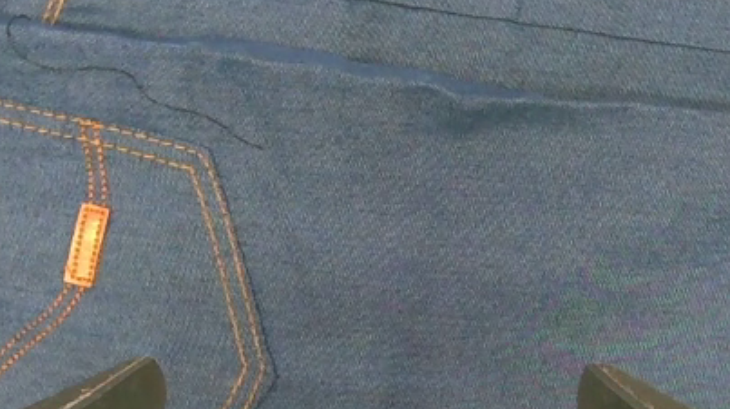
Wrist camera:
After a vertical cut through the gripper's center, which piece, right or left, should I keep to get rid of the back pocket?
right
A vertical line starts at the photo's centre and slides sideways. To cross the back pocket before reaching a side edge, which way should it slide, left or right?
left
